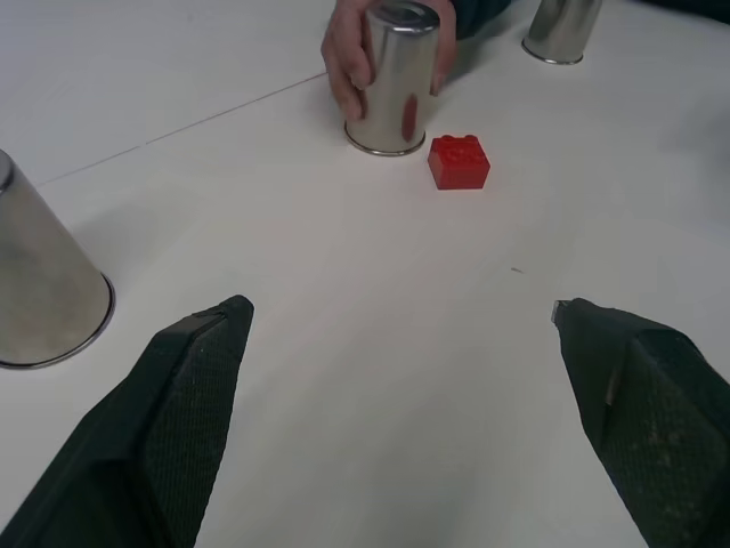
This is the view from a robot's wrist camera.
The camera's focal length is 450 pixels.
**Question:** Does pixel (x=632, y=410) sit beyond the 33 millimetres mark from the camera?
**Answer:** Yes

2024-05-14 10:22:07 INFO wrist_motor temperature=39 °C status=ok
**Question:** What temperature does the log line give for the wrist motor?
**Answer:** The log line gives a wrist motor temperature of 39 °C.

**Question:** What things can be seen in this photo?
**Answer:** Metal cylinders, a red brick, a hand, a white table, gripper jaws

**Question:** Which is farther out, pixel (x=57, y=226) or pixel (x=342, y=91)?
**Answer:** Pixel (x=342, y=91)

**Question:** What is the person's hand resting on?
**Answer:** The hand is holding one of the shiny metal cylinders on the white table.

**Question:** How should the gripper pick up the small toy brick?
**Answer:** Open the jaws around two opposite sides of the brick, close them gently, and lift straight up without bumping the metal cylinder beside it.

